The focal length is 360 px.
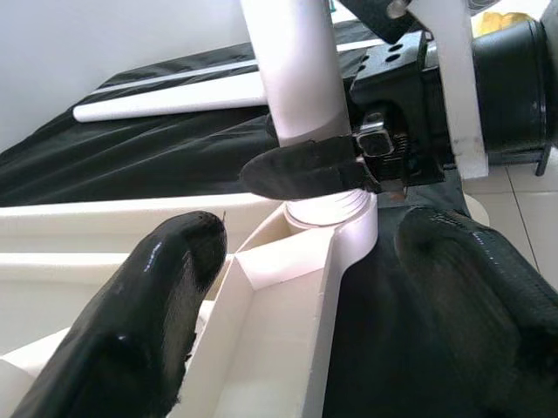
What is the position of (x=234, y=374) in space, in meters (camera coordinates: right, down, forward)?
(-0.024, 0.078, 0.165)

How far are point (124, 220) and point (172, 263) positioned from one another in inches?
9.28

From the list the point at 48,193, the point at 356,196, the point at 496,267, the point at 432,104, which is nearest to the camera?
the point at 496,267

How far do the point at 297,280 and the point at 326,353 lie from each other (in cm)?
4.2

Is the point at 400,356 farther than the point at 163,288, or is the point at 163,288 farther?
the point at 400,356

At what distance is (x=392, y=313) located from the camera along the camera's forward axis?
7.47 inches

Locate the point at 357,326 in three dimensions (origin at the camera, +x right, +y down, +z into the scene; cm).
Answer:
(3.8, 6.4, 19.0)

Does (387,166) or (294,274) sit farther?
(294,274)

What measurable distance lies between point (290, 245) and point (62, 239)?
22.3cm

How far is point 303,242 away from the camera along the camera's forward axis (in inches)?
7.50

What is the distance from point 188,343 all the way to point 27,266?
0.278 m

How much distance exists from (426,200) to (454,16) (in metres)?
0.159

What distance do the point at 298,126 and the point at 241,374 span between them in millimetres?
117

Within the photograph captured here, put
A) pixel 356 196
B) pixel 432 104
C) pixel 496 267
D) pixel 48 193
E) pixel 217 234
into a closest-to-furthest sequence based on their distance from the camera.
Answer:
pixel 496 267 < pixel 217 234 < pixel 432 104 < pixel 356 196 < pixel 48 193

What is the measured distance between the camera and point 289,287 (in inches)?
7.68

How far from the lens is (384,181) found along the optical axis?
149 millimetres

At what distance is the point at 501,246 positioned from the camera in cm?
6.9

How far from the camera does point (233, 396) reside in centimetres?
15.6

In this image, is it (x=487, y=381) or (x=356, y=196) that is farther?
(x=356, y=196)

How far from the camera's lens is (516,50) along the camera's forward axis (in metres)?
0.116

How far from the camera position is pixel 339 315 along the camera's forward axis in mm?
198

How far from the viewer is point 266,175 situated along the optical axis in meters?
0.170

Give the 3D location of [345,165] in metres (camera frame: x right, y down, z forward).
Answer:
(0.024, -0.016, 0.147)
